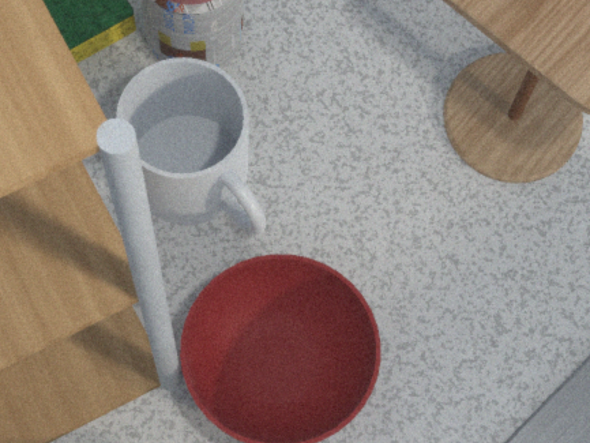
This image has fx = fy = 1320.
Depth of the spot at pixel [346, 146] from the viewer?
About 89.0 centimetres.

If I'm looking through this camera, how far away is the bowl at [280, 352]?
About 83.6 centimetres.

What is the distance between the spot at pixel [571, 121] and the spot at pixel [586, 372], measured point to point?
About 17.6 centimetres.

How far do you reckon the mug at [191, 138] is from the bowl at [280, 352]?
About 15.8 centimetres.

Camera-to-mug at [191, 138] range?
About 88.3 centimetres.

